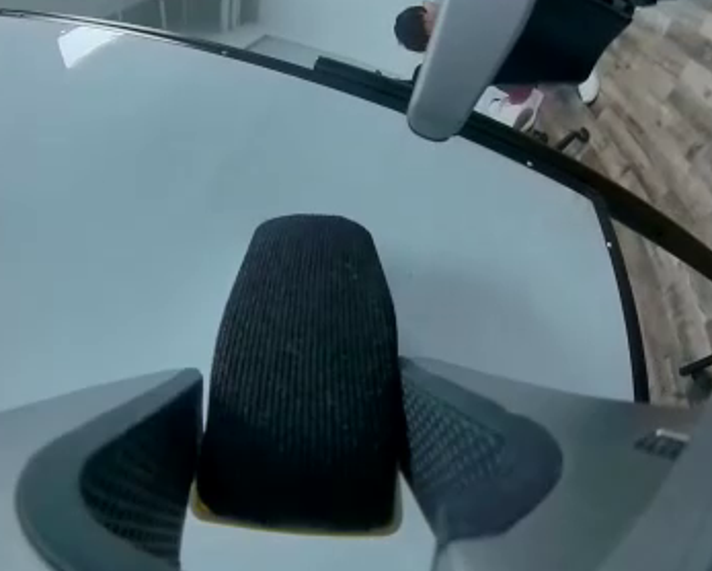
**Estimate the distance from the camera to the black felt eraser @ x=302, y=358.
A: 6.0 cm B: 3.6 cm C: 10.0 cm**
C

**Calculate the distance from the black felt eraser @ x=302, y=358 to the spot at x=345, y=138.
A: 17.3 cm B: 28.5 cm C: 46.9 cm D: 10.5 cm**
A

**Could you check if the spot at x=345, y=138 is closer to the camera than 10 cm?
A: Yes B: No**
B

**Depth reading at the spot at x=308, y=461?
A: 8.4 cm B: 12.3 cm C: 5.8 cm D: 3.9 cm**
A

**Is the spot at x=181, y=383 farther from the camera than the spot at x=370, y=224, or is it the other way around?
A: the spot at x=370, y=224 B: the spot at x=181, y=383**
A

